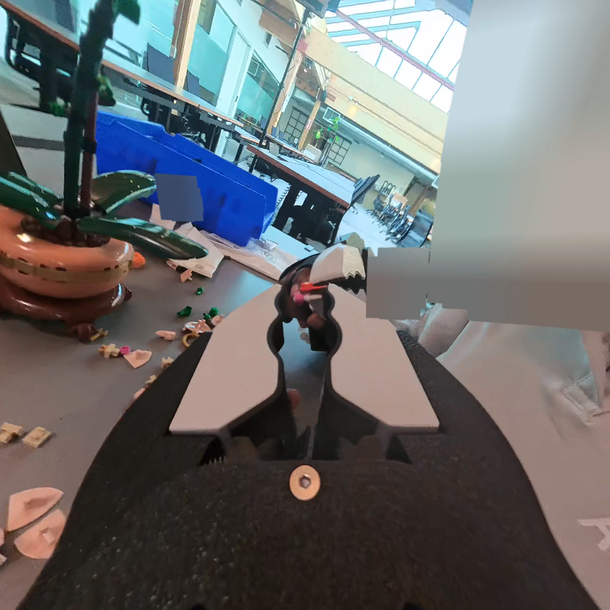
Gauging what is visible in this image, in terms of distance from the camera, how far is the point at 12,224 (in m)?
0.17

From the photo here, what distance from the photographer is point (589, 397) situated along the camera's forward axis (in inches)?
6.98

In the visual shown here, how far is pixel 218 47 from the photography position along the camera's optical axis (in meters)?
4.72

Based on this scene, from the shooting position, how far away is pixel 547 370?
0.20 metres

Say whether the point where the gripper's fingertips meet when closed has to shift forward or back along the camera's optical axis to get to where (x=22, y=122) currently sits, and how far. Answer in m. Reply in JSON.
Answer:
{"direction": "forward", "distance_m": 0.334}

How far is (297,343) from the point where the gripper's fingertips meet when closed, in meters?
0.20

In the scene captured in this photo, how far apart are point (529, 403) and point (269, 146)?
83.58 inches

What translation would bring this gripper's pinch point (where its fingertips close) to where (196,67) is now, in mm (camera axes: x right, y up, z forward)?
(-1878, 4112, 4297)

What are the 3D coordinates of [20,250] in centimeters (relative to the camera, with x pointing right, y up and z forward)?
(-17.7, 3.4, 15.9)

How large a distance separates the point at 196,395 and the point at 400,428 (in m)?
0.06

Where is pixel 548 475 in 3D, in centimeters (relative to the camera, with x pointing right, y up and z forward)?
(16.0, -11.2, 16.8)

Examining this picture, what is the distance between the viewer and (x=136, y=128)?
1.593ft

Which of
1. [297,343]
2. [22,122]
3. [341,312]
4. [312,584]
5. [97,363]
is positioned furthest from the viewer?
[22,122]

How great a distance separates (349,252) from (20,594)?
0.756 ft

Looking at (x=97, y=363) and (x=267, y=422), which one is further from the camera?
(x=97, y=363)

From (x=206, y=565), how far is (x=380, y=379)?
0.06 m

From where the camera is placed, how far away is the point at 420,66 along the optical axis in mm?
4649

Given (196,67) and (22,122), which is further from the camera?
(196,67)

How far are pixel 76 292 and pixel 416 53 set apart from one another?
6585mm

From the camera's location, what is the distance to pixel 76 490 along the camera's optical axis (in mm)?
139

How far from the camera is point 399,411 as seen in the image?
0.07m

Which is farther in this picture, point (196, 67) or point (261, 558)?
point (196, 67)

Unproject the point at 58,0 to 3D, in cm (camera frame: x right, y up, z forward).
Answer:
(-187.1, 230.7, 194.1)

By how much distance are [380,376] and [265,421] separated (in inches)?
1.40

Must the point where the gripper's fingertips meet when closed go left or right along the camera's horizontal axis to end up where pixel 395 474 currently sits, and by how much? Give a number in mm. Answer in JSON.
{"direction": "right", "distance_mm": 18}

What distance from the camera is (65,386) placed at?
175 millimetres

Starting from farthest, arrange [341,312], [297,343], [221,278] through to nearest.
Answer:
1. [221,278]
2. [297,343]
3. [341,312]
